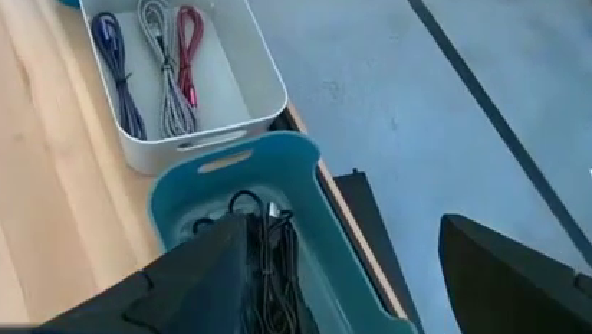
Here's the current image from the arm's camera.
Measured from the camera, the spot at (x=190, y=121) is 0.43m away.
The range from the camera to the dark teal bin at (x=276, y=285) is 0.39m.
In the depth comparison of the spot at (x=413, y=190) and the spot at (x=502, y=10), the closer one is the spot at (x=413, y=190).
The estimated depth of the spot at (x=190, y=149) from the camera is 0.37m.
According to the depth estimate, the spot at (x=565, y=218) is 1.67m from the camera.
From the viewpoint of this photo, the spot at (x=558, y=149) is 1.80m away.
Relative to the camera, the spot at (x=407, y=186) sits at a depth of 1.53m.
